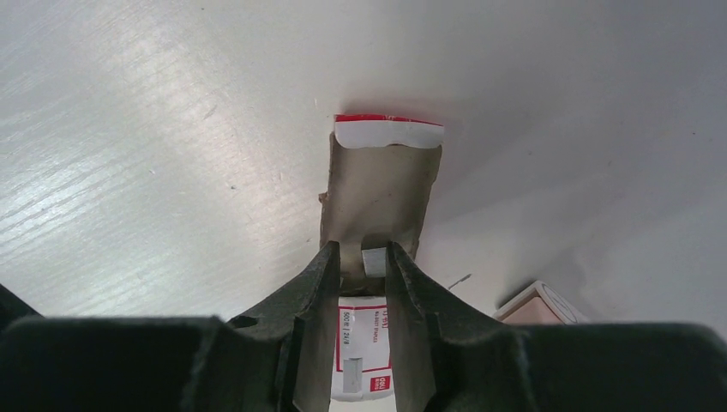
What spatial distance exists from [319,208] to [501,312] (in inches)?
3.84

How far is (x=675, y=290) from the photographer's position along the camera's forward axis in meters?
0.175

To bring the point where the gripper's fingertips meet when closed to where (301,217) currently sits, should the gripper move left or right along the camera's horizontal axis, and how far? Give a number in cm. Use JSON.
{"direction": "left", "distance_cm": 2.5}

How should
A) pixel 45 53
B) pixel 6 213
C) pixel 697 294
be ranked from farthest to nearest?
pixel 697 294 → pixel 6 213 → pixel 45 53

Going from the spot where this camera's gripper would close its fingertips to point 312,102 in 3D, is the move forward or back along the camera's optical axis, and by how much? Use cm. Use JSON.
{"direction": "back", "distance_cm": 2.0}

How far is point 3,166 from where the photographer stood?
13.9 centimetres

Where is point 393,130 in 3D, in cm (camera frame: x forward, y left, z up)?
(12.6, -0.9, 2.6)

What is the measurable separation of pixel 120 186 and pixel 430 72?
0.126 metres

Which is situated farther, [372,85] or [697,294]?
[697,294]

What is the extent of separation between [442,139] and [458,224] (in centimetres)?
3.8

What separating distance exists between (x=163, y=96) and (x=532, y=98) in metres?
0.130

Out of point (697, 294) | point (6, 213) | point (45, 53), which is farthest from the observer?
point (697, 294)

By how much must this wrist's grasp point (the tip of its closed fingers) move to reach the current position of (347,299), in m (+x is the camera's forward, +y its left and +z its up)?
(0.005, 0.006, -0.022)

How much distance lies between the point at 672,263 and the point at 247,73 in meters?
0.199

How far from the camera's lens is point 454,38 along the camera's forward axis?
121 mm

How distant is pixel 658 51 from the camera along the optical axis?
4.88 inches

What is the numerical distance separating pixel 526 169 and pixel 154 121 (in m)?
0.140

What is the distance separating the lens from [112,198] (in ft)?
0.479

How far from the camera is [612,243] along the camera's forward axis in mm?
161

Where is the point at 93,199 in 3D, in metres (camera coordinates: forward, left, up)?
(0.146, 0.109, 0.003)

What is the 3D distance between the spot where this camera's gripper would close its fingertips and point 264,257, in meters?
0.045

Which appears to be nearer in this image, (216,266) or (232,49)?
(232,49)

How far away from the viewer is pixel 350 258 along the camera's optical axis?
151mm

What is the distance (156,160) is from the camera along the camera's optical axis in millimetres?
139

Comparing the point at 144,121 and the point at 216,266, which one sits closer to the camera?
the point at 144,121

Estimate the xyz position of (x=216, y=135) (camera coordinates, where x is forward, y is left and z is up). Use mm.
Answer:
(134, 55, 26)

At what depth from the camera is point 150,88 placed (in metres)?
0.126
